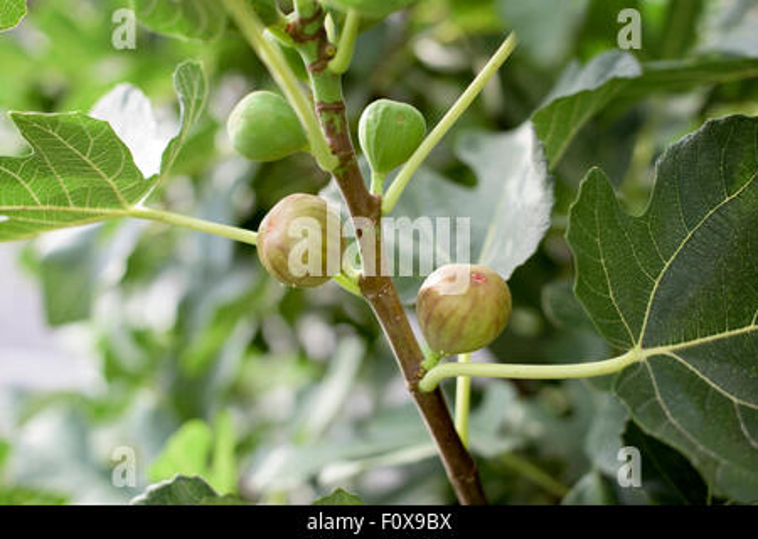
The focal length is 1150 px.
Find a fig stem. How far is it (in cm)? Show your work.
Position in the image: (529, 369)
Endpoints: (421, 379), (645, 356)
Apparent span = √((645 - 421)² + (379 - 356)²) = 225 px
Real span ≈ 9.1 cm
Depth = focal length × real span / apparent span = 1150 × 9.1 / 225 = 46.5 cm
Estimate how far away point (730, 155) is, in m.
0.461
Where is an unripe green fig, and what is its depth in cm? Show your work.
Position in the image: (462, 307)
Endpoints: (421, 330), (506, 283)
Apparent span = √((506 - 421)² + (330 - 283)²) = 97 px
Real span ≈ 3.8 cm
Depth = focal length × real span / apparent span = 1150 × 3.8 / 97 = 45.1 cm
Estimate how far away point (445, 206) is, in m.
0.619
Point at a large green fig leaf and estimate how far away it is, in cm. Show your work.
Position in the image: (479, 206)
Endpoints: (395, 265), (544, 160)
Apparent span = √((544 - 395)² + (265 - 160)²) = 182 px
Real span ≈ 9.2 cm
Depth = focal length × real span / apparent span = 1150 × 9.2 / 182 = 58.1 cm
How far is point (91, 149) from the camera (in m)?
0.486
